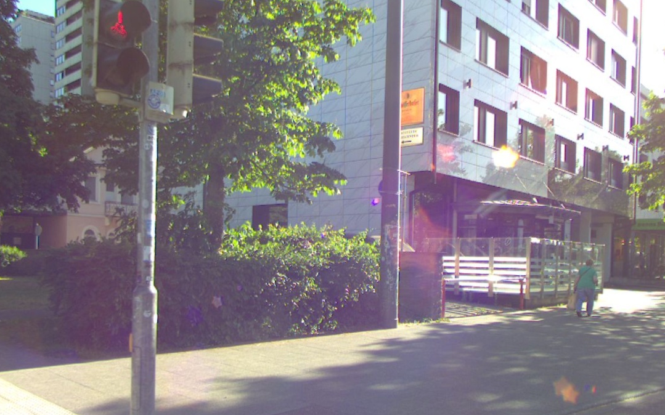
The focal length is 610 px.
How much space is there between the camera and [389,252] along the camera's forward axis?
12905 millimetres

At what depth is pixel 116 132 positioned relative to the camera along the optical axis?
36.2 feet

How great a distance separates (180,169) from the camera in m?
13.3

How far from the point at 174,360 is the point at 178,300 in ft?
5.31

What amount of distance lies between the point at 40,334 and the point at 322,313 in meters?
5.30

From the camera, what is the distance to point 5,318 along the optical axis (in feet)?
32.2

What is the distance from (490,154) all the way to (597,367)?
17.0m

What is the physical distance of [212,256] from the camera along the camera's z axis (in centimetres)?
989

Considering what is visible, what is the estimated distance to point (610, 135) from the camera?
121 feet

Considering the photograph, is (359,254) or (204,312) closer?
(204,312)

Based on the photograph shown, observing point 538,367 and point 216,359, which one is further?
point 538,367

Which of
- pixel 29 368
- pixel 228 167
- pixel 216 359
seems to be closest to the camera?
pixel 29 368

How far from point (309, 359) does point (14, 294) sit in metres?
10.4

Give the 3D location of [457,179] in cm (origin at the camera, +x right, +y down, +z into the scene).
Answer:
(498, -104, 2575)

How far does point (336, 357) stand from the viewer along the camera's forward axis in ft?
28.3

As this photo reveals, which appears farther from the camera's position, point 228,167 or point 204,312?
point 228,167

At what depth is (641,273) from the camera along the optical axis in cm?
4227

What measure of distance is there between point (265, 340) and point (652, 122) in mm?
19670

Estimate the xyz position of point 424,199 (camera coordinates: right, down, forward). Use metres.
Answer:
(3.76, -0.26, 26.09)

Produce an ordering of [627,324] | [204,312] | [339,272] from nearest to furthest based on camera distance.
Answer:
[204,312] < [339,272] < [627,324]

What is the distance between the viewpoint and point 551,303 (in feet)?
66.4

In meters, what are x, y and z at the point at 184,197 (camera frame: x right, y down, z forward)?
(-2.74, -0.19, 11.13)

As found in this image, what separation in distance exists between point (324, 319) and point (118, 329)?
14.9 feet
